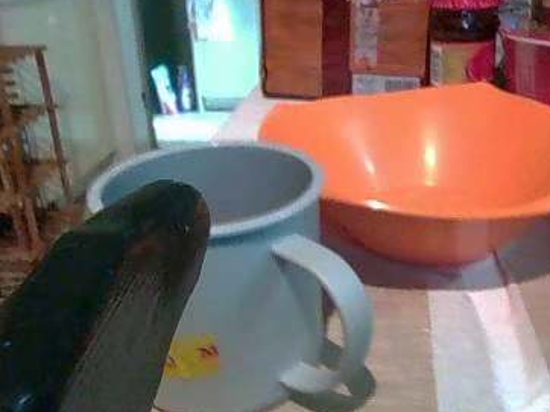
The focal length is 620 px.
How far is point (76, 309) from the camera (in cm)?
6.4
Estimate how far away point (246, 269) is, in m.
0.200
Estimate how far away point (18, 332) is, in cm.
6.1
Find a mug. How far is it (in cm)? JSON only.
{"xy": [227, 271], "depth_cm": 19.8}
